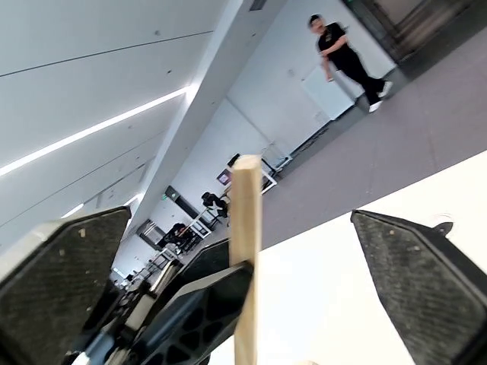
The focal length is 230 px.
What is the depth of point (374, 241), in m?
0.08
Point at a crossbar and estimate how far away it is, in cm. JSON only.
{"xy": [245, 243], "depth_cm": 12.2}
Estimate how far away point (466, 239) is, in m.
0.28
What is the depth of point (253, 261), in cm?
12.2
